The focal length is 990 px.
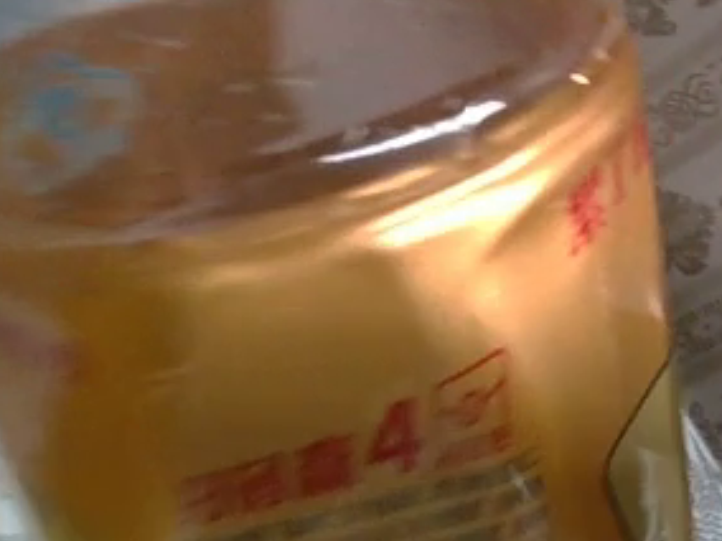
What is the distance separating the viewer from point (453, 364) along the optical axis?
75 millimetres

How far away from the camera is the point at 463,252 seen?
72 millimetres

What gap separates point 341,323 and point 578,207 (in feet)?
0.068

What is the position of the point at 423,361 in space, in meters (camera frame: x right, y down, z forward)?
(0.005, 0.007, 0.075)

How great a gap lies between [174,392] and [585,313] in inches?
1.30

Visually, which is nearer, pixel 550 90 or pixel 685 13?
pixel 550 90

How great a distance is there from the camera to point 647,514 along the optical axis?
9.4 cm

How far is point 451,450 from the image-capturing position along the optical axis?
79 mm

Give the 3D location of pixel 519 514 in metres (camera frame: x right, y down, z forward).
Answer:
(0.013, 0.020, 0.083)

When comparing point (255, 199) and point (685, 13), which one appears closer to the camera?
point (255, 199)

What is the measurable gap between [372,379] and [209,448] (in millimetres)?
14

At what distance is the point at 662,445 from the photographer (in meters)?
0.094

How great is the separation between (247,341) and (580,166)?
1.12 inches

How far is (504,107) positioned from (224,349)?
0.027m

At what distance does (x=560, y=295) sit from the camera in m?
0.078

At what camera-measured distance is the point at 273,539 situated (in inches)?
3.24

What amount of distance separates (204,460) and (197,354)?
0.010 metres

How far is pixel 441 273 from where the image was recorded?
72 mm

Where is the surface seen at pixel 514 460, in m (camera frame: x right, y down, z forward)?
(0.013, 0.016, 0.081)

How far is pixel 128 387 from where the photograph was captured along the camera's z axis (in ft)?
0.245
